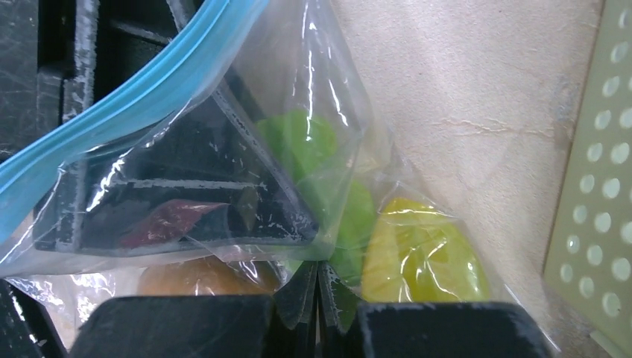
**Kindly provide the distance between the surface at [484, 186] and the surface at [375, 328]. Tell me briefly.**
Roughly 17.0 centimetres in a straight line.

**Who's closer to the camera, the surface at [124, 185] or the surface at [390, 136]? Tell me briefly.**
the surface at [124, 185]

**Which is closer to where the photo was taken from, the surface at [375, 328] or the surface at [405, 242]? Tell me briefly.**
The surface at [375, 328] is nearer the lens.

**Looking at this photo, what's the depth of the surface at [484, 186]? Tell me briefly.**
That's 17.9 centimetres.

**distance from camera to the surface at [317, 137]? Tell me briefly.**
Roughly 17.0 centimetres.

**Any idea how far the surface at [449, 36] is from the surface at [317, 137]? Tell me briefly.**
Around 8.9 centimetres.

**What distance is the surface at [449, 36] from the camera at? Tell me briefly.**
It's 17.1 centimetres away.

